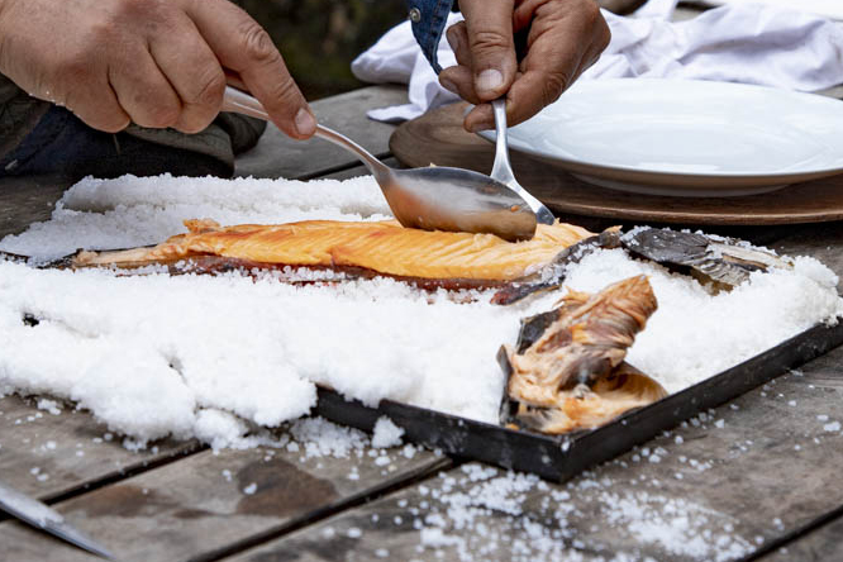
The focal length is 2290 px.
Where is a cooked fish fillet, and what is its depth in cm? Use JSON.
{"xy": [358, 247], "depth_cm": 122.9}
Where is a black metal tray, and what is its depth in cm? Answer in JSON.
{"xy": [593, 441], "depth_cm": 104.9}
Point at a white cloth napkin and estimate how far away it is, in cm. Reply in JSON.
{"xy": [661, 49], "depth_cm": 179.6}
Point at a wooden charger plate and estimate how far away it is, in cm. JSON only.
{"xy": [757, 208], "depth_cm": 137.2}
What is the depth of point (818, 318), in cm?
118.0
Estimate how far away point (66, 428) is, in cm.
108.9
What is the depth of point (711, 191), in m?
1.393
